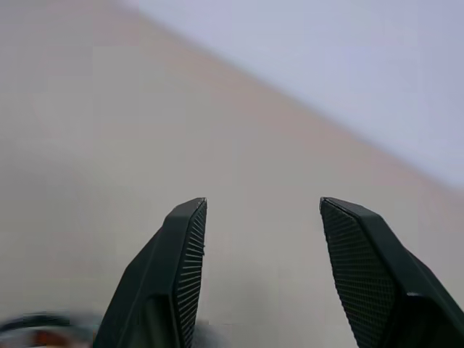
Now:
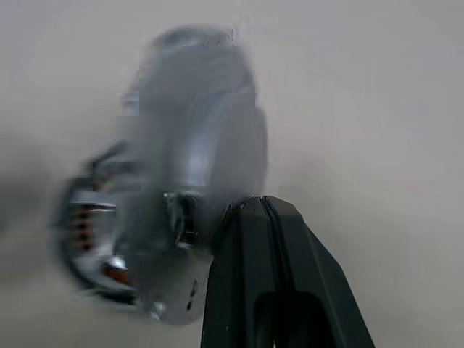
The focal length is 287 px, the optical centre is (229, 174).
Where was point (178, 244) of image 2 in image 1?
out of view
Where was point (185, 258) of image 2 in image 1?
out of view
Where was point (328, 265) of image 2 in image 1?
on the gripper
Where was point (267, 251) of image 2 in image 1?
on the gripper
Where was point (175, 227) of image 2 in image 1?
out of view
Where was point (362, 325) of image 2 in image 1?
on the gripper
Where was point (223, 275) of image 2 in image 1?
on the gripper
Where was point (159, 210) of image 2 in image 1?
out of view
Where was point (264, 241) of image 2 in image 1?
on the gripper
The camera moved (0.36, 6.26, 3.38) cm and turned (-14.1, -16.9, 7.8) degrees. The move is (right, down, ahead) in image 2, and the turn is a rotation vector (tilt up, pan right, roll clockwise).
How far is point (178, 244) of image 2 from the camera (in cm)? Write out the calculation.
Match in image 1: out of view, so can't triangulate
Estimated depth ≈ 7.7 cm
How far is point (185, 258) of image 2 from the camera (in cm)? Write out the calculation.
Match in image 1: out of view, so can't triangulate
Estimated depth ≈ 8.0 cm
